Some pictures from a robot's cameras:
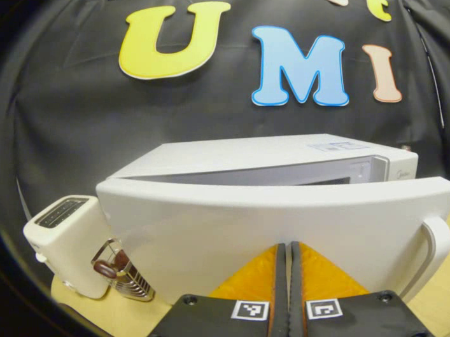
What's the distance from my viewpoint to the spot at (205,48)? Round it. 50 cm
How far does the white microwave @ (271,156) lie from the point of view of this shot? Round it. 26 cm
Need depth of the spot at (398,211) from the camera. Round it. 11 cm
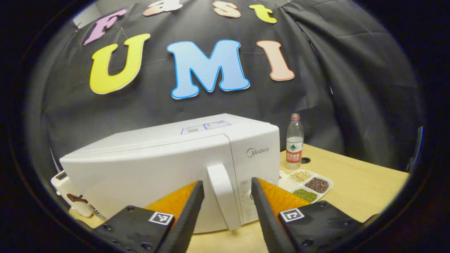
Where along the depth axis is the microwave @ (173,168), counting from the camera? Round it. 15 cm
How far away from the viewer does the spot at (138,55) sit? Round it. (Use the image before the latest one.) 47 cm
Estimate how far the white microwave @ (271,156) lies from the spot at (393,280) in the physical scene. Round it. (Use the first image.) 24 cm
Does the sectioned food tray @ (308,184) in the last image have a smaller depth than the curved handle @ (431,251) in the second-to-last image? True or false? false
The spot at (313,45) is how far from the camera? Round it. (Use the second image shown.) 67 cm
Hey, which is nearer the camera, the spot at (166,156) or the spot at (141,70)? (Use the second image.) the spot at (166,156)
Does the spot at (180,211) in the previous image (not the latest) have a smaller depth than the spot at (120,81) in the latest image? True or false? true
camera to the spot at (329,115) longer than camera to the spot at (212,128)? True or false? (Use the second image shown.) true
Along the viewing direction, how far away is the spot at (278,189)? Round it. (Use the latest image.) 11 cm
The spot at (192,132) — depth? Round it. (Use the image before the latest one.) 55 cm
